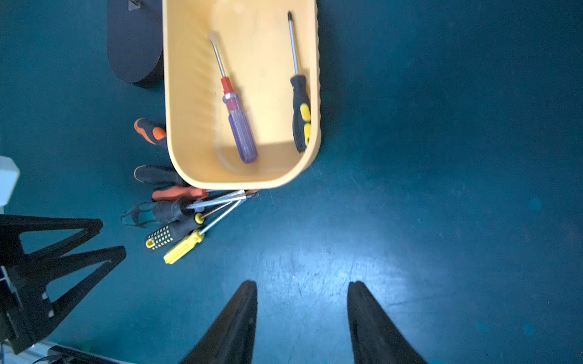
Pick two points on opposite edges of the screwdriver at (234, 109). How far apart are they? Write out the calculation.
Physical size ≈ 17.0 cm
Edge pixels: (211, 32), (251, 162)
Size in pixels = √((251 - 211)² + (162 - 32)²) = 136 px
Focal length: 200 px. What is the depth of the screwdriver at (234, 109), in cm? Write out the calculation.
Distance from the camera = focal length · physical size / size in pixels = 200 · 17.0 / 136 = 25.0 cm
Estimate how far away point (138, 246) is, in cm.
33.2
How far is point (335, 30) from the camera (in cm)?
23.5
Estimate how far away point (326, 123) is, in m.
0.238
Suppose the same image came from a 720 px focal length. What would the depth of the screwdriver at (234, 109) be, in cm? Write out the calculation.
Distance from the camera = focal length · physical size / size in pixels = 720 · 17.0 / 136 = 90.0 cm
